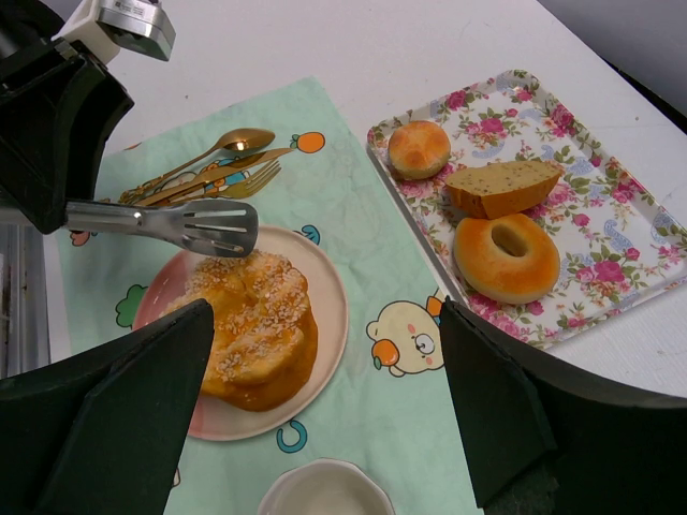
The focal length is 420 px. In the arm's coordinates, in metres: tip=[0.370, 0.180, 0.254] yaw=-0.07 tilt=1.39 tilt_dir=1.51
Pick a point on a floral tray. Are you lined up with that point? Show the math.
Floral tray: pixel (620, 246)
Spot straight below the gripper: (360, 416)
Error right in the picture: about 0.249 m
Error up in the picture: about 0.147 m
Picture right, in the arm's axes = (cos(yaw), sin(yaw)) = (cos(-0.07), sin(-0.07)) = (0.998, -0.070)
Picture up, in the arm's axes = (-sin(yaw), cos(yaw)) = (0.070, 0.998)
Move = error right * picture right + error up * picture up = 0.249 * (0.998, -0.070) + 0.147 * (0.070, 0.998) = (0.259, 0.129) m
Goal = tip + move = (0.370, 0.180) + (0.259, 0.129) = (0.629, 0.309) m
Length of the move = sqrt(0.259^2 + 0.129^2) = 0.289 m
Lined up (within 0.02 m)? 0.289 >= 0.02, so no
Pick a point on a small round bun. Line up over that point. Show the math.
Small round bun: pixel (419, 145)
Spot straight below the gripper: (360, 416)
Error right in the picture: about 0.066 m
Error up in the picture: about 0.255 m
Picture right, in the arm's axes = (cos(yaw), sin(yaw)) = (cos(-0.07), sin(-0.07)) = (0.998, -0.070)
Picture up, in the arm's axes = (-sin(yaw), cos(yaw)) = (0.070, 0.998)
Move = error right * picture right + error up * picture up = 0.066 * (0.998, -0.070) + 0.255 * (0.070, 0.998) = (0.084, 0.250) m
Goal = tip + move = (0.370, 0.180) + (0.084, 0.250) = (0.454, 0.430) m
Length of the move = sqrt(0.084^2 + 0.250^2) = 0.264 m
Already lined up (within 0.02 m)? 0.264 >= 0.02, so no
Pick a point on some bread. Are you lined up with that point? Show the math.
Bread: pixel (507, 256)
Spot straight below the gripper: (360, 416)
Error right in the picture: about 0.131 m
Error up in the picture: about 0.122 m
Picture right, in the arm's axes = (cos(yaw), sin(yaw)) = (cos(-0.07), sin(-0.07)) = (0.998, -0.070)
Picture up, in the arm's axes = (-sin(yaw), cos(yaw)) = (0.070, 0.998)
Move = error right * picture right + error up * picture up = 0.131 * (0.998, -0.070) + 0.122 * (0.070, 0.998) = (0.139, 0.113) m
Goal = tip + move = (0.370, 0.180) + (0.139, 0.113) = (0.509, 0.293) m
Length of the move = sqrt(0.139^2 + 0.113^2) = 0.179 m
Lined up (within 0.02 m)? 0.179 >= 0.02, so no
